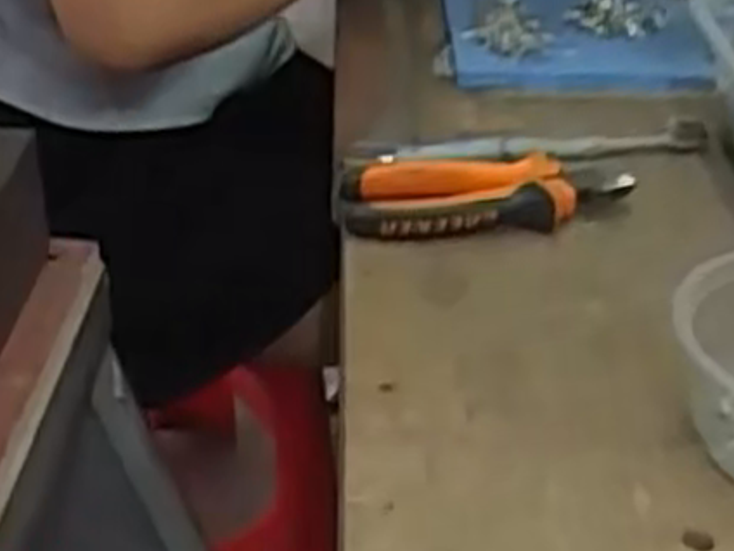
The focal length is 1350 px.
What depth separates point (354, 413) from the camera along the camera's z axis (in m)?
0.583

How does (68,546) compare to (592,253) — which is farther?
(68,546)

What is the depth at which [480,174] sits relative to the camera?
70.1 cm

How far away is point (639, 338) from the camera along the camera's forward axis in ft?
2.049

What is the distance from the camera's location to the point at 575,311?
64.3cm

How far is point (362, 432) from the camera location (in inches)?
22.58

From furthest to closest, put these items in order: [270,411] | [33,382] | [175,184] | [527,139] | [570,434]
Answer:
[270,411], [175,184], [527,139], [33,382], [570,434]

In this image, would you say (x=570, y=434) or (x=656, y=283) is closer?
(x=570, y=434)

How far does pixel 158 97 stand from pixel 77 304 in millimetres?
274

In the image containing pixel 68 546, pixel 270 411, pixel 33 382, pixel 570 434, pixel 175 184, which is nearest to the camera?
pixel 570 434

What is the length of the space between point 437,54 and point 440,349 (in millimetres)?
295

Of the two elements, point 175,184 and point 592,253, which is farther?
point 175,184

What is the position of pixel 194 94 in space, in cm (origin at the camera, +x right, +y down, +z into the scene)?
(-12.0, -12.6, 93.8)

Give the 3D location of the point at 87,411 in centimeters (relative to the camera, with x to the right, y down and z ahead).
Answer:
(-15.4, 7.5, 74.6)

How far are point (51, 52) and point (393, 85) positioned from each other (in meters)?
0.235

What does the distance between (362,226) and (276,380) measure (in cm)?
69.7

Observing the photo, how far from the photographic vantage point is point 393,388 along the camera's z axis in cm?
59.2

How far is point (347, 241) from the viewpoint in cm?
68.2

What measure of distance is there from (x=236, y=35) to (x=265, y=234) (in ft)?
0.473

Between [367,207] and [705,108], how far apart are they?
223mm

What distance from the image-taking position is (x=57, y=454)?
2.531 ft

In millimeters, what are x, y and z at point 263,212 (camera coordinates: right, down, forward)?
(-70, -43, 920)

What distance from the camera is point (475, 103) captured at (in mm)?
814
